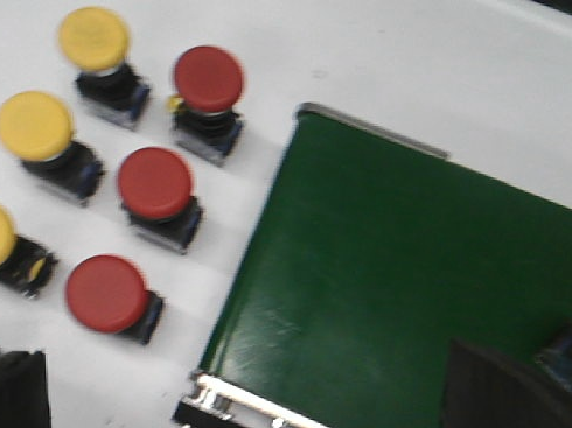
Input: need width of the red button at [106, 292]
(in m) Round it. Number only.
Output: 0.03
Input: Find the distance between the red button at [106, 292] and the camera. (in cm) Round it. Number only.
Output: 27
